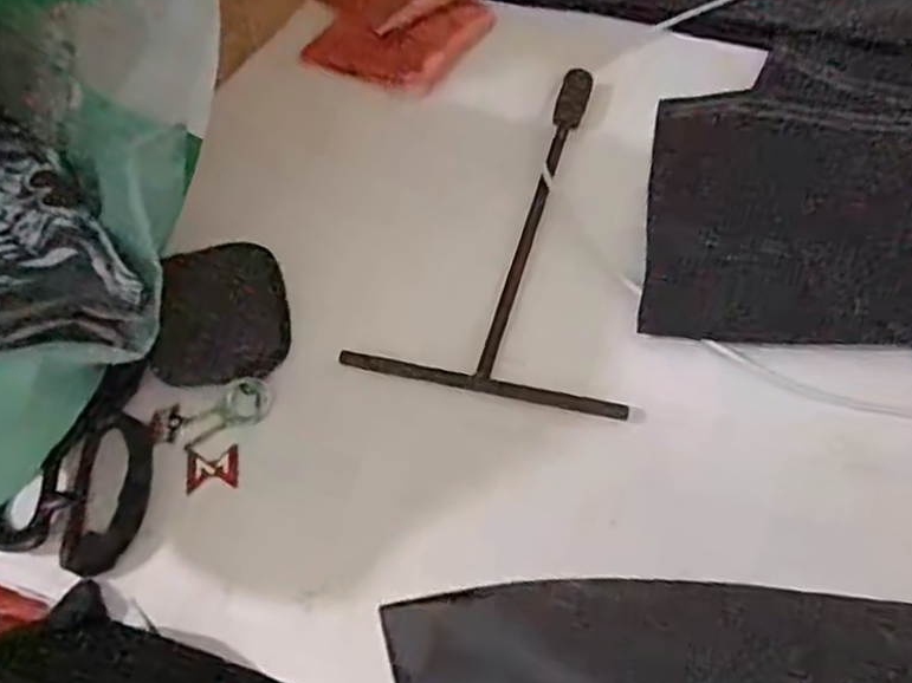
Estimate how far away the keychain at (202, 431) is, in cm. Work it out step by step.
Endpoints: (157, 439), (272, 395)
Real size ≈ 7.3 cm
Size in the image = √((272 - 157)² + (439 - 395)²) = 123 px
Focal length ≈ 840 px
Depth = focal length · real size / size in the image = 840 · 7.3 / 123 = 49.9 cm
